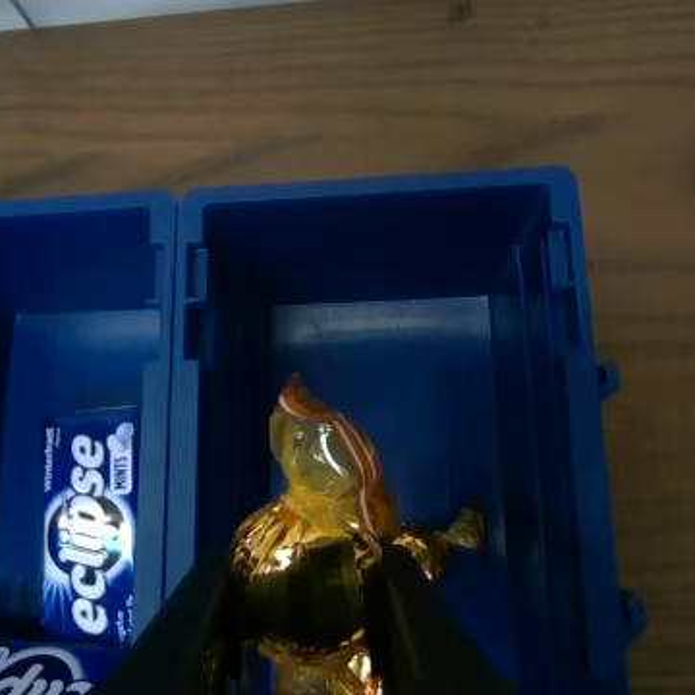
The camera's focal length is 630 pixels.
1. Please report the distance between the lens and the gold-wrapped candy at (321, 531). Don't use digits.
ten centimetres
